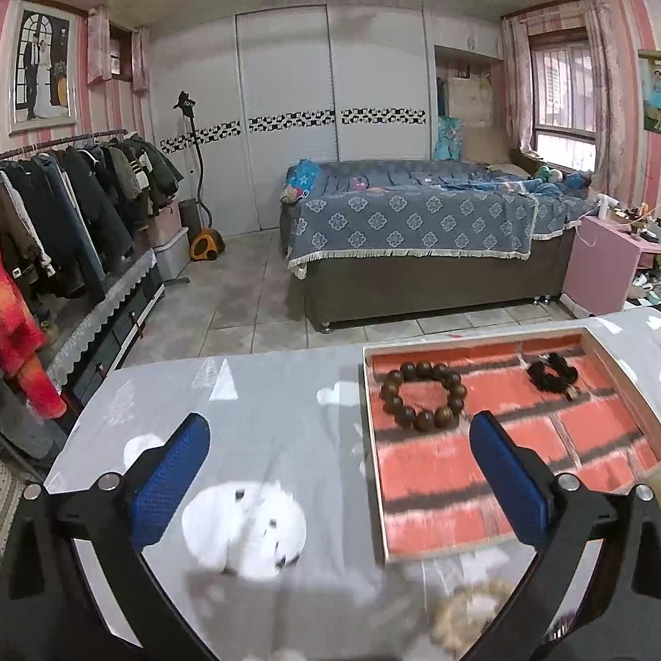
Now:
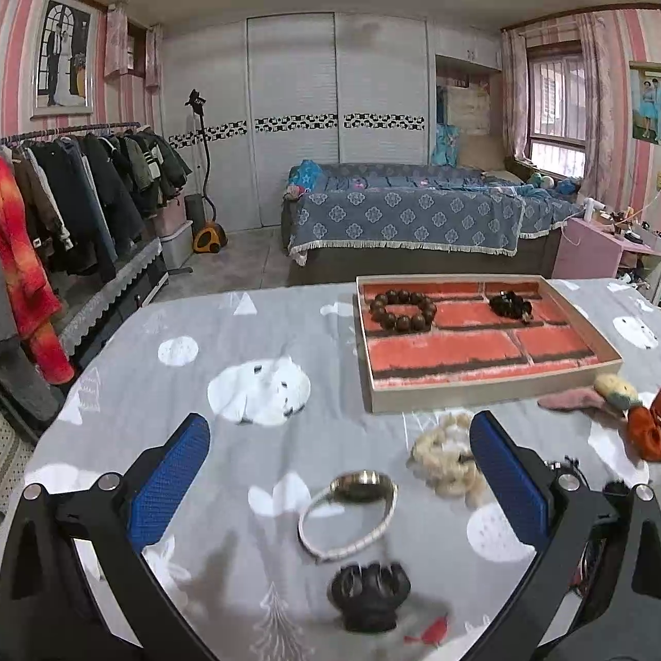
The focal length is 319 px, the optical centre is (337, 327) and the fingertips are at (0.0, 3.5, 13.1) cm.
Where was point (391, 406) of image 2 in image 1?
[408, 557]
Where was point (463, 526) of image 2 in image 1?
out of view
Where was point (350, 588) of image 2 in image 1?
out of view
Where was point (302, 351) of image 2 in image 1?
[294, 471]
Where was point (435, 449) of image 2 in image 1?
[459, 618]
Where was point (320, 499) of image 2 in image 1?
out of view
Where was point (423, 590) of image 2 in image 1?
out of view
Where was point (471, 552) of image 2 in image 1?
out of view
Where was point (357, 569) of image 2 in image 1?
out of view
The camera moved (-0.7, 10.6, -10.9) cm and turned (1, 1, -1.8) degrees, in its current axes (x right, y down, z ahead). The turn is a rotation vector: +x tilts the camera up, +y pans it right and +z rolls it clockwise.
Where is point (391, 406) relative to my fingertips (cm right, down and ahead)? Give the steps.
Same point in image 1: (408, 557)
Lens distortion: too large to triangulate
Depth by eye: about 29.2 cm
Right of the camera: about 5.2 cm
Down from the camera: about 7.6 cm
Offset = (right, down, depth) - fingertips = (5.2, 7.6, 29.2) - (0.0, 3.5, 13.1) = (5.2, 4.1, 16.1) cm
Is that point where the fingertips would close? no
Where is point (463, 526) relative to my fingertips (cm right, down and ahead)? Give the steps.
Same point in image 1: out of view, so can't triangulate
Depth by eye: about 19.3 cm
Right of the camera: about 9.6 cm
Down from the camera: about 15.2 cm
Offset = (right, down, depth) - fingertips = (9.6, 15.2, 19.3) - (0.0, 3.5, 13.1) = (9.6, 11.7, 6.2) cm
Is that point where the fingertips would close? no
